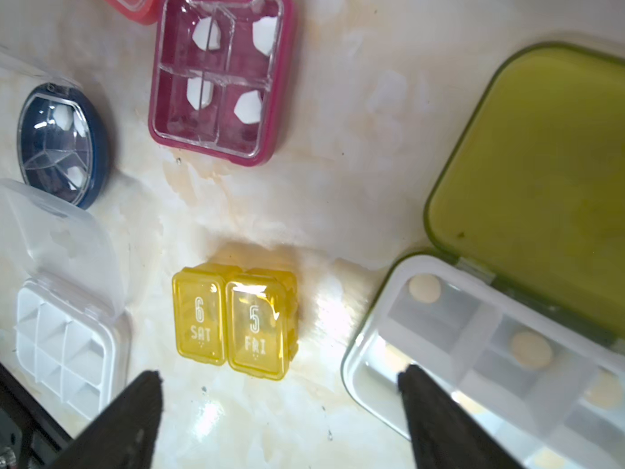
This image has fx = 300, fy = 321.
The distance separating the maroon box seen at (216, 76) from the fingertips is 0.127 meters.
The separation between the fingertips and the white box seen at (66, 355) measures 0.179 meters.
For the fingertips to be even with the small yellow box seen at (233, 321), the arm must advance 0.040 meters.
The scene depth at the green-lidded box seen at (522, 374) is 0.114 meters.
